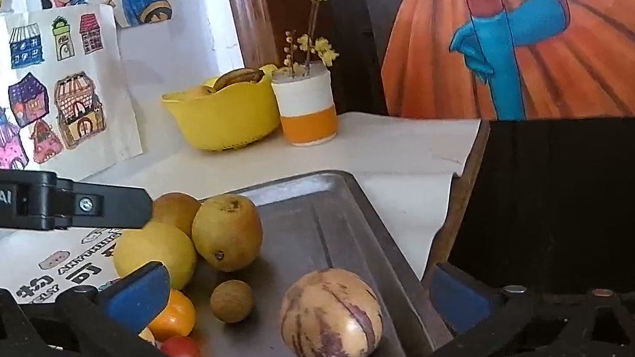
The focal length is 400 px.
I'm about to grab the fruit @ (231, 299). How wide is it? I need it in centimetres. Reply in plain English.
Approximately 2.7 cm.
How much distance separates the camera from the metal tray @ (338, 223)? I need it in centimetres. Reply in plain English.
It's about 31.5 cm away.
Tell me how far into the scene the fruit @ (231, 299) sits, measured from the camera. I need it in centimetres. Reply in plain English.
The depth is 22.5 cm.
